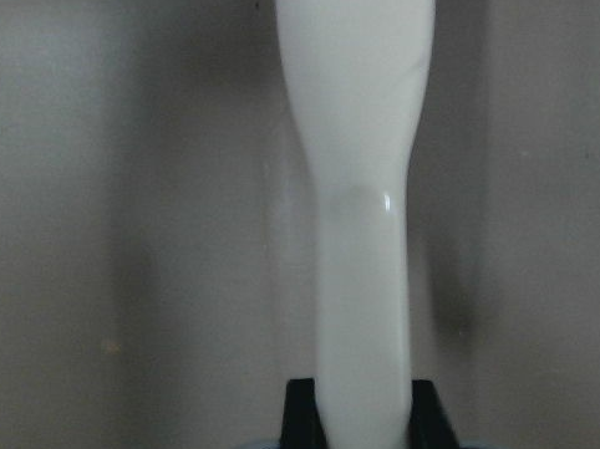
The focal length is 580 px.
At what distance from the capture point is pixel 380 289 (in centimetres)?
13.8

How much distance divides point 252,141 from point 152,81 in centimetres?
3.9

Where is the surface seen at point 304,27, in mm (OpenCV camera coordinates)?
(1, -48, 140)

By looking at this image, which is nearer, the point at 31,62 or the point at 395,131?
the point at 395,131

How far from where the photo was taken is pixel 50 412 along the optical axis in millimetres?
246

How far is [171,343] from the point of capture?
23.2cm

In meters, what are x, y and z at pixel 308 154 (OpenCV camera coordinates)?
(0.002, -0.018, 0.146)

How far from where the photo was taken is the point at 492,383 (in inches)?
9.19

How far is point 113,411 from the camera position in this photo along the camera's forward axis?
0.802 feet

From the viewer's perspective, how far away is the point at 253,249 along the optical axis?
21.8cm

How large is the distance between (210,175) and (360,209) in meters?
0.09

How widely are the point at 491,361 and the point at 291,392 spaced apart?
118mm

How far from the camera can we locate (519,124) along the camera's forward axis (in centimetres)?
19.8

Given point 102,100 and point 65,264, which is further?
point 65,264

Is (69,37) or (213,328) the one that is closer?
(69,37)

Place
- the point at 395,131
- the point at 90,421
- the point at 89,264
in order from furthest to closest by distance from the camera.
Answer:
the point at 90,421 > the point at 89,264 > the point at 395,131

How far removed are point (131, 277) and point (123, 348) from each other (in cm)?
3.1

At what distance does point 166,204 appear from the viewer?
0.21m

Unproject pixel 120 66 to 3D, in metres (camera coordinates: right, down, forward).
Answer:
(-0.060, -0.053, 0.198)

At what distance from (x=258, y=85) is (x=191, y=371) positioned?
117 mm

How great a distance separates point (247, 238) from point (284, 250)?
1.5 cm

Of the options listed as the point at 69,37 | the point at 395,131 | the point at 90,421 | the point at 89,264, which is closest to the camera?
the point at 395,131

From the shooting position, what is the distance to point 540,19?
0.19 m
